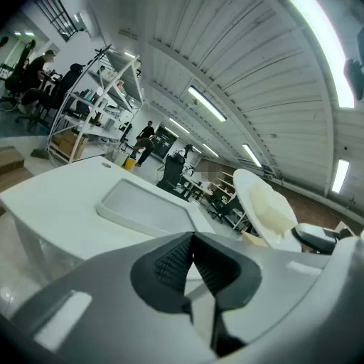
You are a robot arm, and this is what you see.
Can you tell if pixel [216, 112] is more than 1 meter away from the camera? Yes.
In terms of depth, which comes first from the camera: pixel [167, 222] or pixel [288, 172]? Pixel [167, 222].
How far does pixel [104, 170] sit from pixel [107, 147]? 2.28 meters.
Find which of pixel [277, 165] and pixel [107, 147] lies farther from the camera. Pixel [277, 165].
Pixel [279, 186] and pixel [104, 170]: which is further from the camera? Pixel [279, 186].
